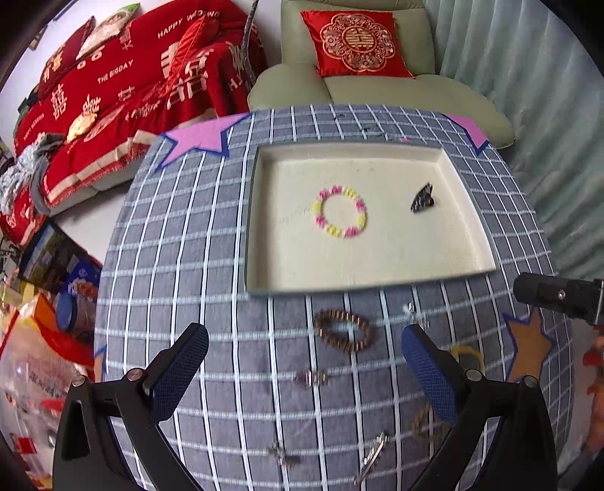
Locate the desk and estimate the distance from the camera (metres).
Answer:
(182, 241), 0.275 metres

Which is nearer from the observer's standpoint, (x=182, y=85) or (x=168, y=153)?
(x=168, y=153)

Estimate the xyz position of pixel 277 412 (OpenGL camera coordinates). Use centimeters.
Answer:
(-2.6, -15.0, -19.0)

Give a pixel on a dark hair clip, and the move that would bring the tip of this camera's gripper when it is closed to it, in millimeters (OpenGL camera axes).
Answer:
[423, 198], offset (152, 111, -132)

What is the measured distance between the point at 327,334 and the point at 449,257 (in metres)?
0.176

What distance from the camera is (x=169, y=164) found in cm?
34.6

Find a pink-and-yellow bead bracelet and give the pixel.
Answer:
[340,216]

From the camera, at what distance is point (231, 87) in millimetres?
618

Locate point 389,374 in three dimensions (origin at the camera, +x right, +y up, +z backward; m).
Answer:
(0.085, -0.115, -0.201)

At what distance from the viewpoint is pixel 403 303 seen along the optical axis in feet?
0.759

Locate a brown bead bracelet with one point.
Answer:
[343,335]

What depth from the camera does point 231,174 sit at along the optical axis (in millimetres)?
319

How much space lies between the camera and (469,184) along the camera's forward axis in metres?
0.302

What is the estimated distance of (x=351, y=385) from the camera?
0.199 metres

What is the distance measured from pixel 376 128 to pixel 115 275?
488mm

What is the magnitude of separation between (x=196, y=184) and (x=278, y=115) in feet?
0.693

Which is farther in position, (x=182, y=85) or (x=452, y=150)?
(x=182, y=85)

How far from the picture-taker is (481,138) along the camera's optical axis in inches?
14.30

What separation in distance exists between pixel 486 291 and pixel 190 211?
0.411 meters

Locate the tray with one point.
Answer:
(253,210)

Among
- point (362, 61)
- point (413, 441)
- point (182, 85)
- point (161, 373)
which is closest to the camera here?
point (161, 373)

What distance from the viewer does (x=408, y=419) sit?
17.8 centimetres
